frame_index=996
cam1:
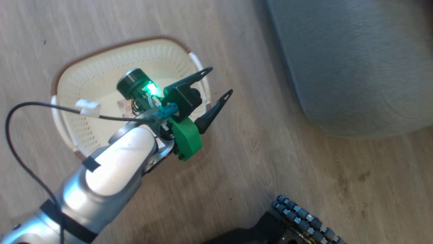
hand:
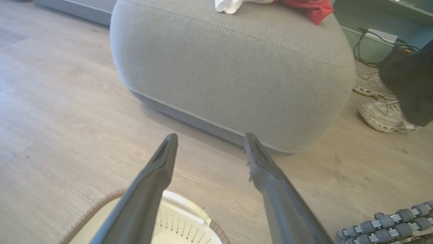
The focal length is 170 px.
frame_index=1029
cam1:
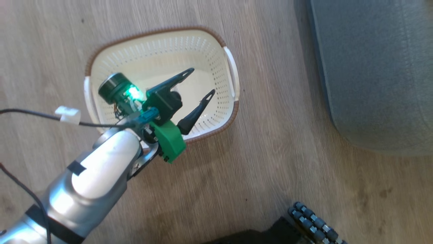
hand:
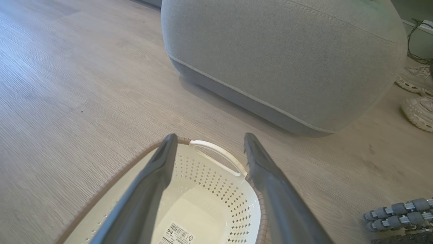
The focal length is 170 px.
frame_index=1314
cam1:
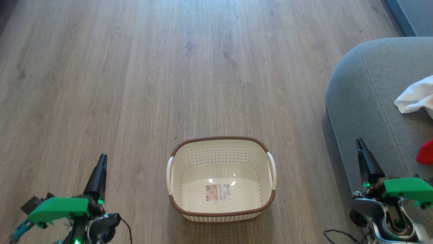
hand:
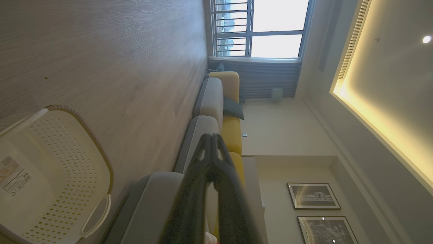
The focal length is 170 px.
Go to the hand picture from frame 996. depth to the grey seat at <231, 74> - 35.0 cm
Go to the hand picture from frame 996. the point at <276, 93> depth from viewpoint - 33.6 cm
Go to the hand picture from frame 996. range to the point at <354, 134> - 72.1 cm
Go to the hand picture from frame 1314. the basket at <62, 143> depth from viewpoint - 42.7 cm
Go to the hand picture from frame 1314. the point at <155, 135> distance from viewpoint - 114.5 cm
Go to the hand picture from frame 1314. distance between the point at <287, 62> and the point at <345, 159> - 226.4 cm
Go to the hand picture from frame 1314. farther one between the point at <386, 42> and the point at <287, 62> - the point at <287, 62>
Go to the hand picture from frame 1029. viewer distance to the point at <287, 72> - 37.3 cm
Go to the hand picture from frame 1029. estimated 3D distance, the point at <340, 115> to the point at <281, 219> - 41.0 cm
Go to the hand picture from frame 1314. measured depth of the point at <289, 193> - 266.5 cm
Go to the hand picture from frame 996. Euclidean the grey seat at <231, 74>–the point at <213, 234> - 29.1 cm
